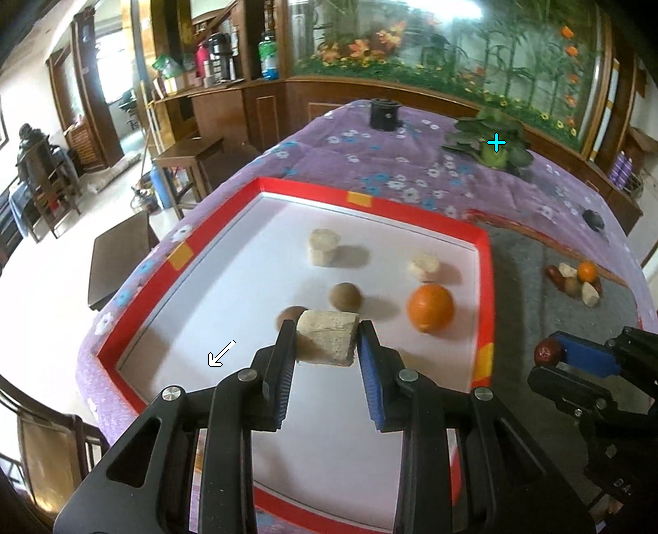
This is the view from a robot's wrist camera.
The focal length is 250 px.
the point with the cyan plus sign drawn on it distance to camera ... 33.9 centimeters.
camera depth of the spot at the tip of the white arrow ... 16.2 centimeters.
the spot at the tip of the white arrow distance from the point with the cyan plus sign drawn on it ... 52.3 centimeters.
